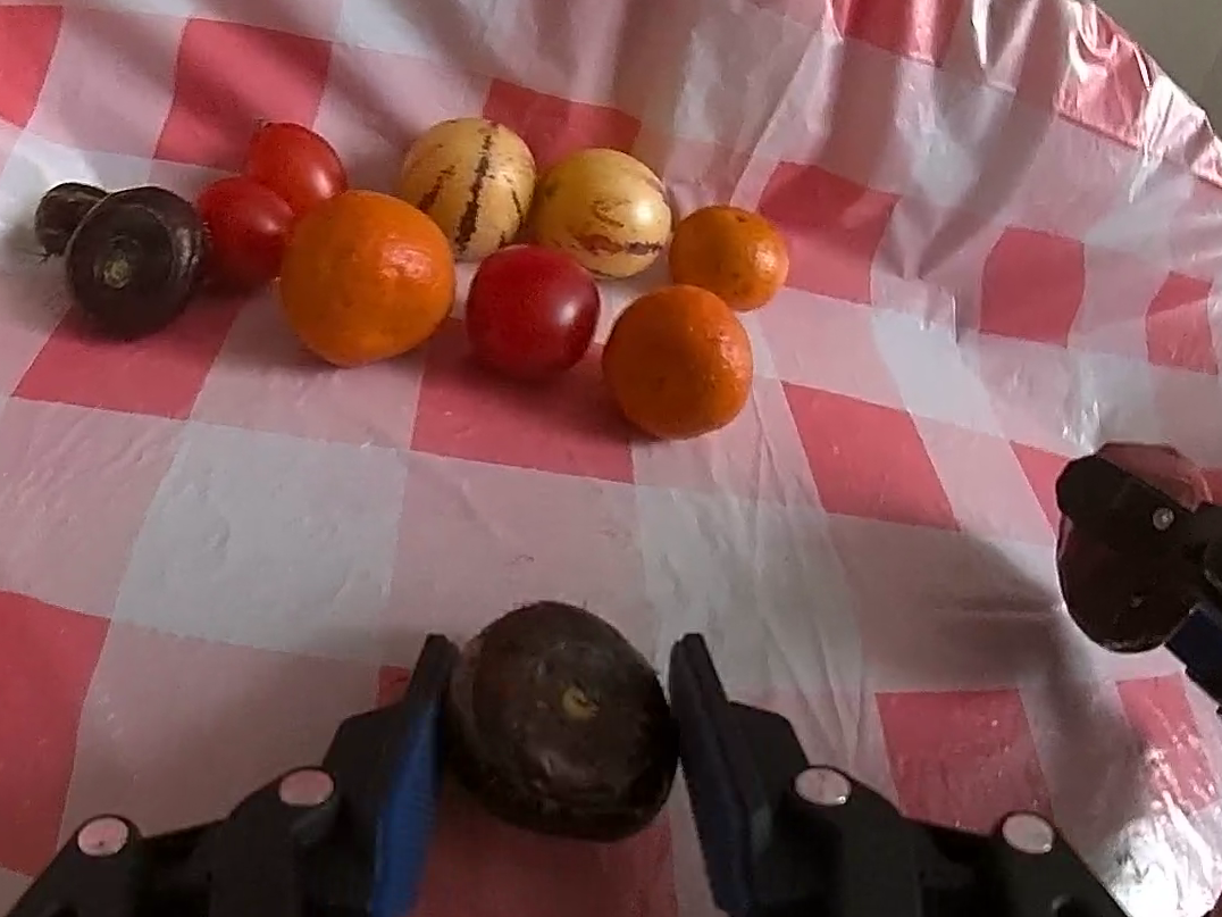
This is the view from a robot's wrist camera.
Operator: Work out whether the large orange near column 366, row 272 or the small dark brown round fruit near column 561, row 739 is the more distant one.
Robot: The large orange is the more distant one.
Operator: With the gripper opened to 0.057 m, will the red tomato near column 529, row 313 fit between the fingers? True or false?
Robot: true
